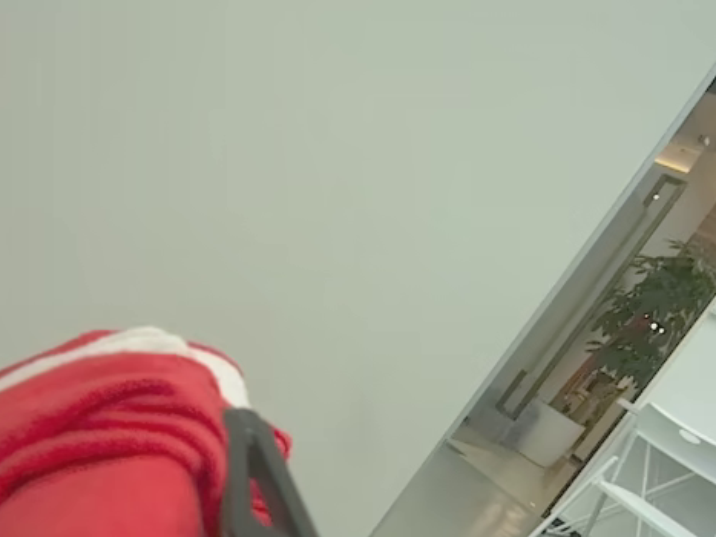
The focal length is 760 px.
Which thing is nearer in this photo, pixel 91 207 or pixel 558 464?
pixel 91 207

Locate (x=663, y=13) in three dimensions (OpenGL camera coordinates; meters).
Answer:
(0.293, 0.248, -0.864)

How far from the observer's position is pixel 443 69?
0.675 metres

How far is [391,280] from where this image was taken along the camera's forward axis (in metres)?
0.763

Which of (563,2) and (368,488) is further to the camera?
(368,488)

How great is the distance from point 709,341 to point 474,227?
2.610 meters

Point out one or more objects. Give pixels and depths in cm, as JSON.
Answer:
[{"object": "white folding chair", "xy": [637, 505], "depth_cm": 253.2}]

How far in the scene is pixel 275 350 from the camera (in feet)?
2.290

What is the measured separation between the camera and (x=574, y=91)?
2.682ft

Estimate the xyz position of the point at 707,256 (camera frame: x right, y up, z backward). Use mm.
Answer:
(1647, 31, -4133)

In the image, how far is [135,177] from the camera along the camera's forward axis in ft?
1.679

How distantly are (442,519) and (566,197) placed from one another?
192.4 centimetres

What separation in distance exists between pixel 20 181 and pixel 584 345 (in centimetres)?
408.9

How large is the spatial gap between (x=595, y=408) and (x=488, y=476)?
87.0 cm

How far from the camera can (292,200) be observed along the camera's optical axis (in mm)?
622

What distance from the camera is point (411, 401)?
2.959ft

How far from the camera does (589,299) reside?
431.6 cm

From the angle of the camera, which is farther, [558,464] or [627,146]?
[558,464]
